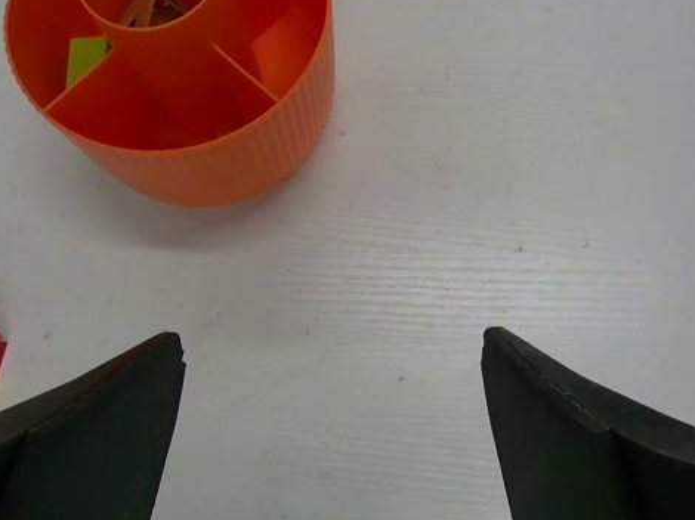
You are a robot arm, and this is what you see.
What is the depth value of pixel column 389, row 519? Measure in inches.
About 11.7 inches.
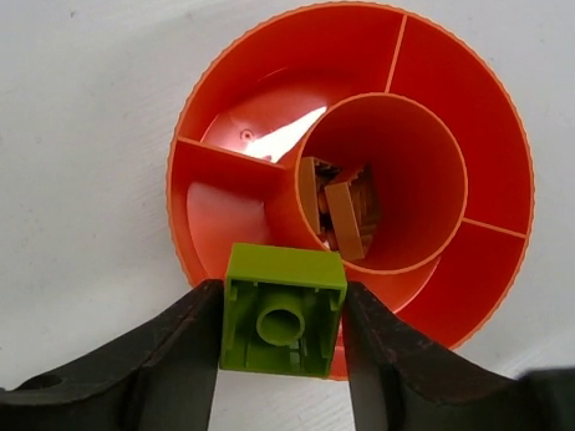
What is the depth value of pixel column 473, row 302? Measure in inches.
About 8.0 inches.
